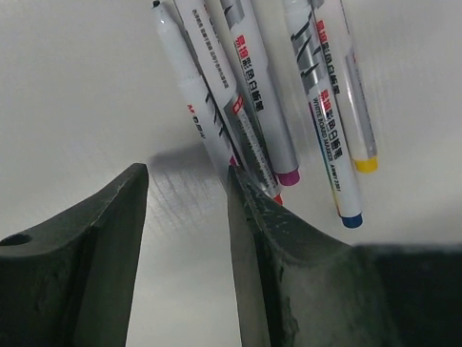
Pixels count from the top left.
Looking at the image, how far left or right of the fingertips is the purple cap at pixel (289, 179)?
Probably 35 millimetres right.
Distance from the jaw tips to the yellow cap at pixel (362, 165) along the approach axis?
6 millimetres along the approach axis.
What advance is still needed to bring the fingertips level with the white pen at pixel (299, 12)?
The white pen at pixel (299, 12) is 34 millimetres ahead.
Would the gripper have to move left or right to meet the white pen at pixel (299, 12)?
My answer: right.
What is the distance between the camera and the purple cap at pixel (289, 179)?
Around 155 millimetres.
